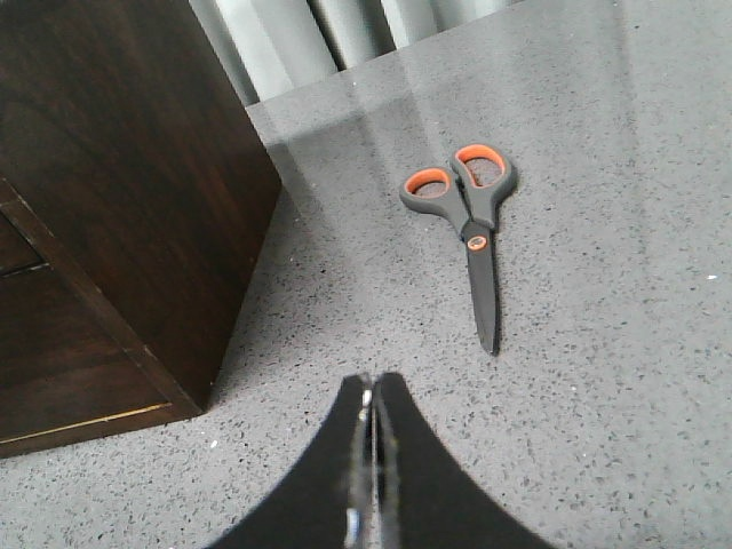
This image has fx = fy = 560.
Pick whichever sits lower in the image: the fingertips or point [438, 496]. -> point [438, 496]
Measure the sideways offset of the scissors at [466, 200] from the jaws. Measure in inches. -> right 2.7 inches
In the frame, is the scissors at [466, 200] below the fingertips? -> no
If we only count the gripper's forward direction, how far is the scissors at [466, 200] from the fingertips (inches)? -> approx. 10.7 inches
